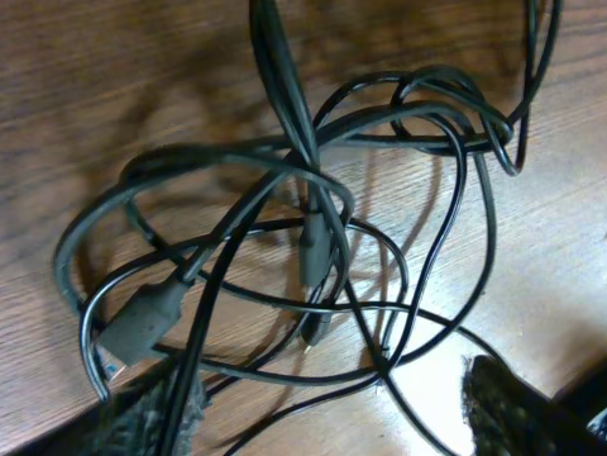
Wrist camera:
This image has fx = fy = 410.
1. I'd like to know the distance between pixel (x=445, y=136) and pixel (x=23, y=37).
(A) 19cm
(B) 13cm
(B) 13cm
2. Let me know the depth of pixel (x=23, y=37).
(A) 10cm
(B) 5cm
(A) 10cm
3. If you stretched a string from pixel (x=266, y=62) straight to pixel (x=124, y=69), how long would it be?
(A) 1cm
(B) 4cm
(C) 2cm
(B) 4cm
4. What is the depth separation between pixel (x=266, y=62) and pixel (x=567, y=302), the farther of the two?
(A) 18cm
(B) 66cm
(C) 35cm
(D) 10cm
(A) 18cm
